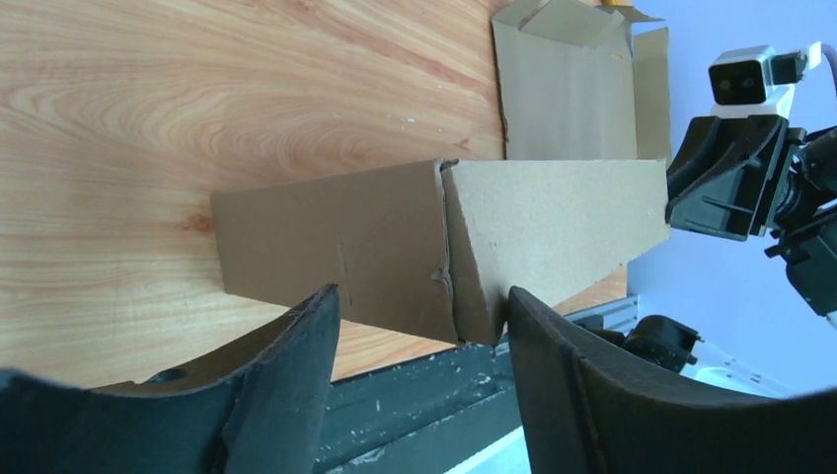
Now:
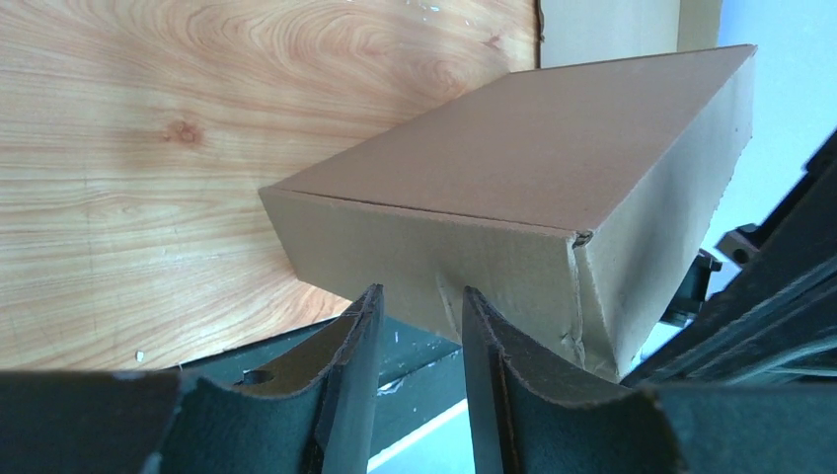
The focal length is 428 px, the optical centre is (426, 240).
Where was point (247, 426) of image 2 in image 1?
on the gripper
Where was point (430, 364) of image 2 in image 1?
[411, 434]
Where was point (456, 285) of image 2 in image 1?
moved
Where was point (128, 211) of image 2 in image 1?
[149, 287]
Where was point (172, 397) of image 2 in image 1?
on the gripper
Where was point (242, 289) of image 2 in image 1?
hidden
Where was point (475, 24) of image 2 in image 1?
[446, 130]
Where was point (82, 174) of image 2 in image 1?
[116, 256]
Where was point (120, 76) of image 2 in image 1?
[155, 180]
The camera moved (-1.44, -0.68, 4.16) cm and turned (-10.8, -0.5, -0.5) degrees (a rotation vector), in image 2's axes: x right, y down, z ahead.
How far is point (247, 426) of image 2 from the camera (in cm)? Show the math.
Same point in image 1: it moves with the camera, so can't triangulate
Estimated depth: about 4.1 cm
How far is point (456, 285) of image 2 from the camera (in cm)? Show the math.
Same point in image 1: it moved, so can't triangulate
Estimated depth: about 16.4 cm
